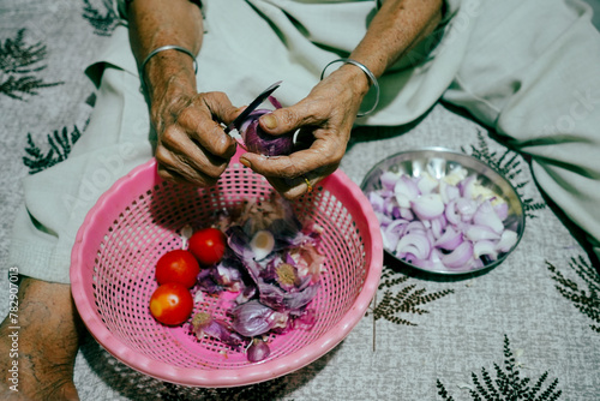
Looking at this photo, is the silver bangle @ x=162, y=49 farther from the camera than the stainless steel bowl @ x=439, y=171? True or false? False.
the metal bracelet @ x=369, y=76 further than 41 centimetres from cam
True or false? True.
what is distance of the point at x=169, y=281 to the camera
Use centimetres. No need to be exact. It's roughly 67 centimetres from the lens.
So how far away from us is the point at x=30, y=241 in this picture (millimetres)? That's 655 millimetres.
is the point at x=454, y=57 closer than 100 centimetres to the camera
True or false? True.
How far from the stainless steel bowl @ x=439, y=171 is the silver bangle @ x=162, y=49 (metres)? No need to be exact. Close to 0.38 metres.
